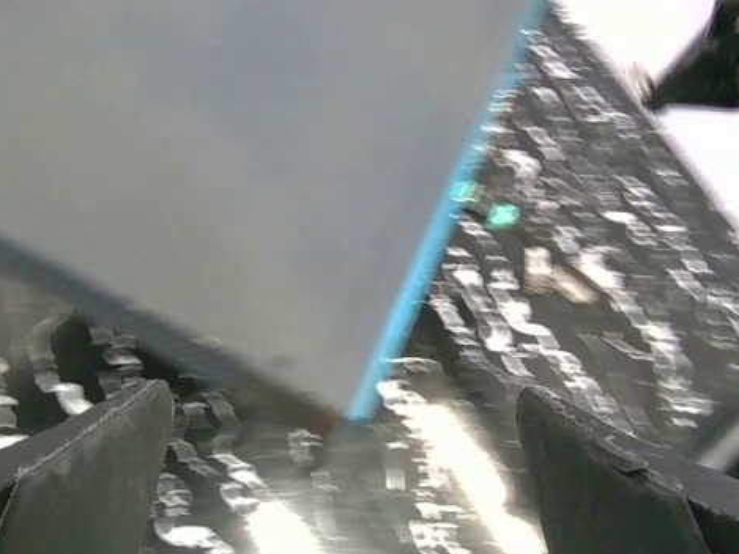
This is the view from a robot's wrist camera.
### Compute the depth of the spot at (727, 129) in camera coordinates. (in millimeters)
about 860 mm

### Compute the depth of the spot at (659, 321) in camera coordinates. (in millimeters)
about 716 mm

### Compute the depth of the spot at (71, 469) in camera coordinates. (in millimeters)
about 93 mm

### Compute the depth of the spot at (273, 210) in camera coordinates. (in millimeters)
about 236 mm

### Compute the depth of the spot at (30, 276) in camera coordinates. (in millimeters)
about 214 mm

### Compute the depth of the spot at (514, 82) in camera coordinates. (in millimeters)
about 815 mm

